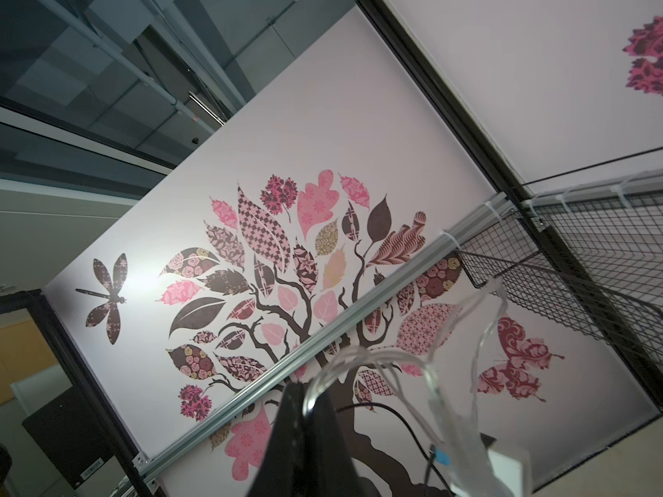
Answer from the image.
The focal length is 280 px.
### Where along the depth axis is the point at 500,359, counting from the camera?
62.7 cm

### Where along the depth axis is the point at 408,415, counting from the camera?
64.4 cm

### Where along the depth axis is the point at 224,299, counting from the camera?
63.7 cm

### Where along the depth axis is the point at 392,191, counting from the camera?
60.9 cm

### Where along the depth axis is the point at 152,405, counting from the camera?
65.8 cm

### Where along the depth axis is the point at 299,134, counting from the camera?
60.8 cm

